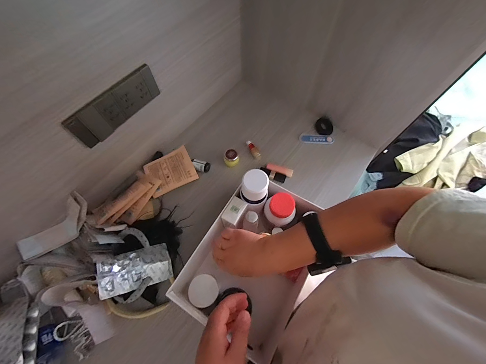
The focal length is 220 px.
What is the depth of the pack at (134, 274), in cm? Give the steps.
Endpoints: (97, 282), (170, 259)
Physical size ≈ 16.0 cm
Size in pixels = √((170 − 97)² + (282 − 259)²) = 77 px
Depth = focal length × physical size ÷ size in pixels = 220 × 16.0 ÷ 77 = 45.7 cm
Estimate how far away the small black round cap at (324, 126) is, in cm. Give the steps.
Endpoints: (323, 115), (323, 135)
Physical size ≈ 5.9 cm
Size in pixels = 135 − 115 = 20 px
Depth = focal length × physical size ÷ size in pixels = 220 × 5.9 ÷ 20 = 64.9 cm
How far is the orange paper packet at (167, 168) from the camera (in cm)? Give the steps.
Endpoints: (152, 195), (198, 174)
Physical size ≈ 13.5 cm
Size in pixels = √((198 − 152)² + (195 − 174)²) = 51 px
Depth = focal length × physical size ÷ size in pixels = 220 × 13.5 ÷ 51 = 58.2 cm
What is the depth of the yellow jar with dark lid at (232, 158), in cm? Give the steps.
Endpoints: (230, 148), (230, 167)
Physical size ≈ 5.1 cm
Size in pixels = 167 − 148 = 19 px
Depth = focal length × physical size ÷ size in pixels = 220 × 5.1 ÷ 19 = 59.1 cm
